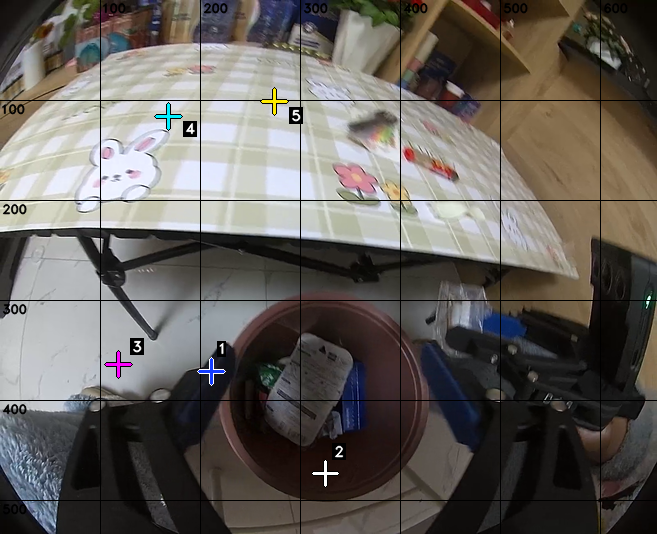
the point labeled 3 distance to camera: 16.6 inches
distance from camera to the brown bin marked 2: 9.9 inches
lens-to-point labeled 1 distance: 3.4 inches
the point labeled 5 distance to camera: 9.4 inches
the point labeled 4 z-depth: 6.8 inches
